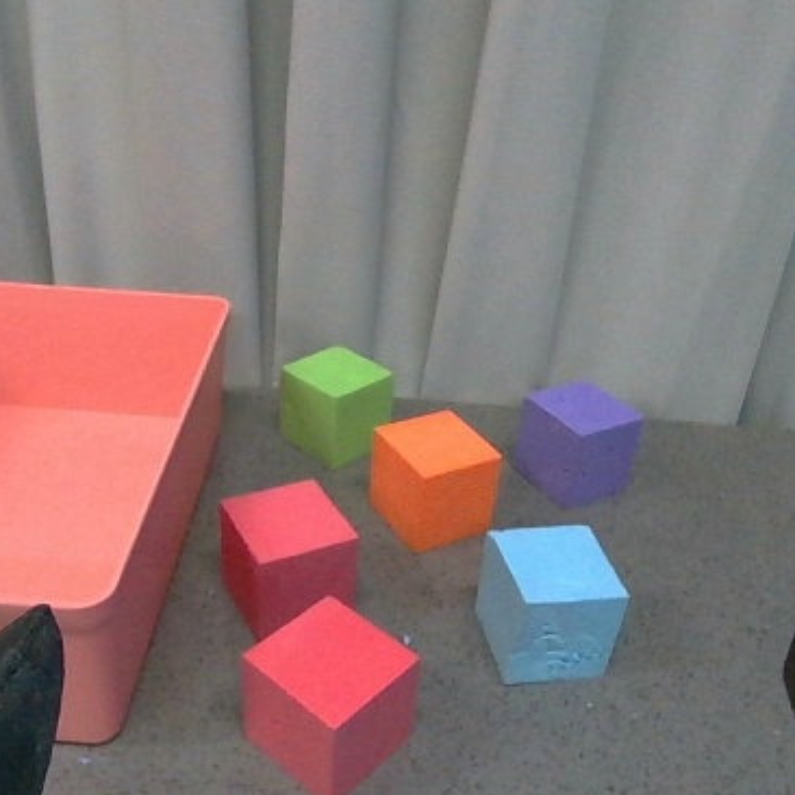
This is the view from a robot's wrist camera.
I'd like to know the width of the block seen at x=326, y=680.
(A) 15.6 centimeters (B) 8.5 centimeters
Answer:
B
